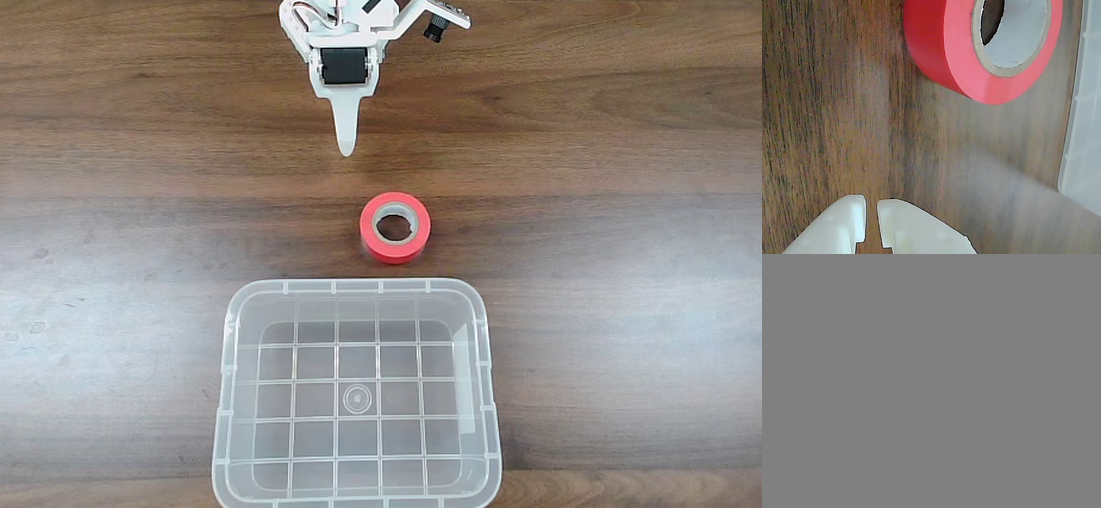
1. I'd like the distance from the camera to the surface at x=864, y=46. Give it in millimeters. Format: JSON
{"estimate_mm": 140}
2. distance camera the surface at x=847, y=28
Give it in millimeters. Format: JSON
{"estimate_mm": 132}
3. Please compute the straight-line distance between the surface at x=803, y=163 and the surface at x=854, y=88. Give it in millimeters. Format: JSON
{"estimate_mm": 45}
4. Calculate the distance from the surface at x=916, y=77 to the surface at x=864, y=46. Give it in millimeters. Format: JSON
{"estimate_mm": 34}
5. So how far away from us is the surface at x=803, y=163 in this picture? Give it in millimeters. Format: JSON
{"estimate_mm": 144}
6. Along the viewing direction, how far away is the surface at x=916, y=77? Give it in millimeters. Format: JSON
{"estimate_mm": 163}
